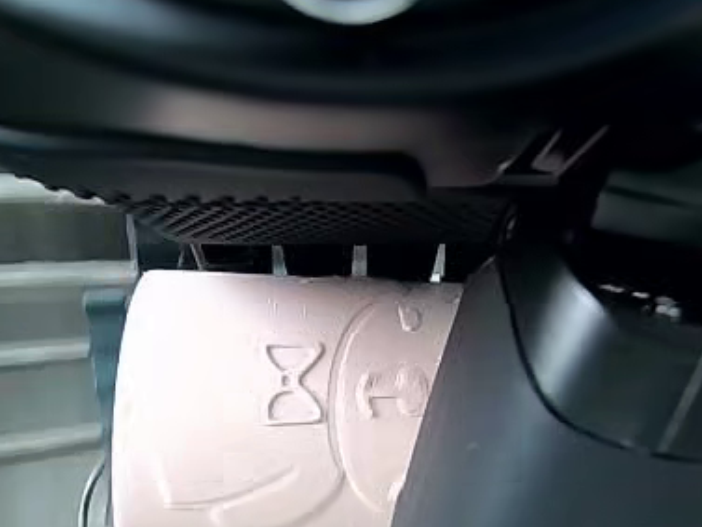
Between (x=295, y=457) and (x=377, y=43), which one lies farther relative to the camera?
(x=295, y=457)

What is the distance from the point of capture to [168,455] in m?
0.081

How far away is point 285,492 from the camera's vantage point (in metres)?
0.081

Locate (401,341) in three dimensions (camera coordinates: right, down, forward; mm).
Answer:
(8, 13, 90)

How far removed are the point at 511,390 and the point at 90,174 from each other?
2.08 inches

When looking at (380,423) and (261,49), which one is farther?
(380,423)

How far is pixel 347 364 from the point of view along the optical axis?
0.088 metres

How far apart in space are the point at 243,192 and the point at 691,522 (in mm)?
64

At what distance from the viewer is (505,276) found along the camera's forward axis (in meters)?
0.066

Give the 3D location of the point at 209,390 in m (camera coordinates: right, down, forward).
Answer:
(-0.022, 0.020, 0.086)

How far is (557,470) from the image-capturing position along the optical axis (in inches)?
2.36

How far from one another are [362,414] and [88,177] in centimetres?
4.9

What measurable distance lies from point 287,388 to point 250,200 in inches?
1.21

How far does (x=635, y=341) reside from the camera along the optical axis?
0.180 feet

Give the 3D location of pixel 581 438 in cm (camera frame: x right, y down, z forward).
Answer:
(2.5, 1.9, 5.8)

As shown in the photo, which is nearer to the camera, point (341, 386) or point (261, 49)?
point (261, 49)

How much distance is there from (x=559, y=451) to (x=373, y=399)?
0.033 metres

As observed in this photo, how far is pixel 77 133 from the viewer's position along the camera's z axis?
59 millimetres

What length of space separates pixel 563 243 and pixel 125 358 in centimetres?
6.6

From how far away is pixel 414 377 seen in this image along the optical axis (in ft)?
0.286

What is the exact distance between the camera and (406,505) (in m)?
0.079
